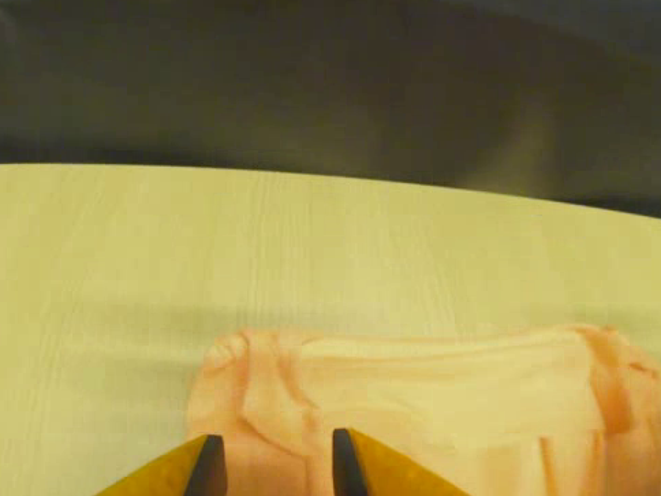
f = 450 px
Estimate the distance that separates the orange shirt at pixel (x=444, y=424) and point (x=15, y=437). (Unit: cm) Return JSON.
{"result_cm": 24.8}

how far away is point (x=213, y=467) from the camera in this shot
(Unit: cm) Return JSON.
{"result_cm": 11.5}

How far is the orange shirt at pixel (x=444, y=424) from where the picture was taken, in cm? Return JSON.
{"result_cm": 23.0}

